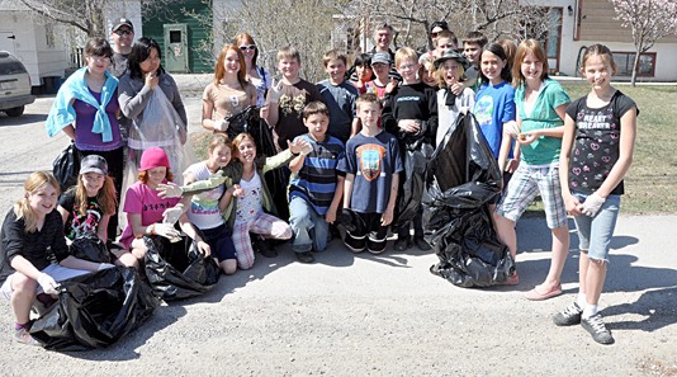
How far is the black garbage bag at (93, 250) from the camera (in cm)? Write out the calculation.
Endpoints: (69, 249), (110, 251)
Actual size ≈ 27.5 cm
Apparent size = √((110 - 69)² + (251 - 249)²) = 41 px
Focal length ≈ 650 px
Depth = focal length × actual size / apparent size = 650 × 27.5 / 41 = 436.0 cm
